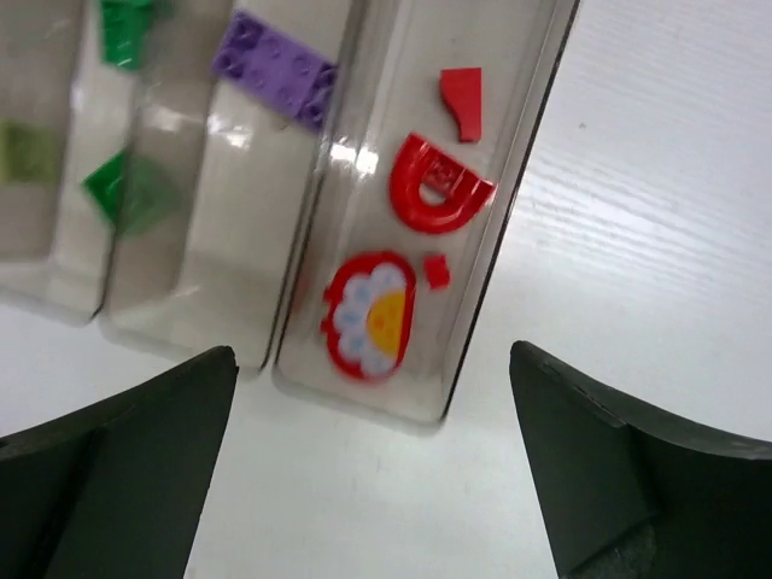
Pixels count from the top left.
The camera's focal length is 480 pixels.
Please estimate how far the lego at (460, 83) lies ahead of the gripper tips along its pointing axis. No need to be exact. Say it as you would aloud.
fourteen centimetres

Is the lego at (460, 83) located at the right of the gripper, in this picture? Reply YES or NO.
YES

